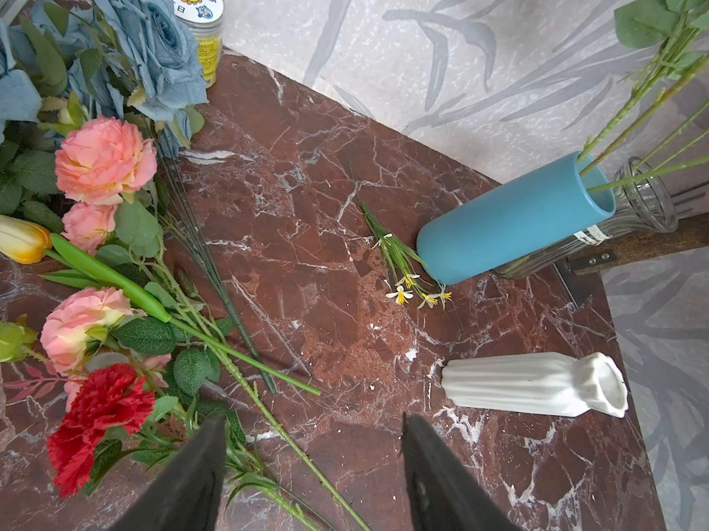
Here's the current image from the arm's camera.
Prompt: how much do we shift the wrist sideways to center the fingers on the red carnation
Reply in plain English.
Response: Probably 13.8 centimetres left.

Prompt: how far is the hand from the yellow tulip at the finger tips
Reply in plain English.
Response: The yellow tulip is 30.0 centimetres away.

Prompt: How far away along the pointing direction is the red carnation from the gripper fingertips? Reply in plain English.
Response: Roughly 6.6 centimetres.

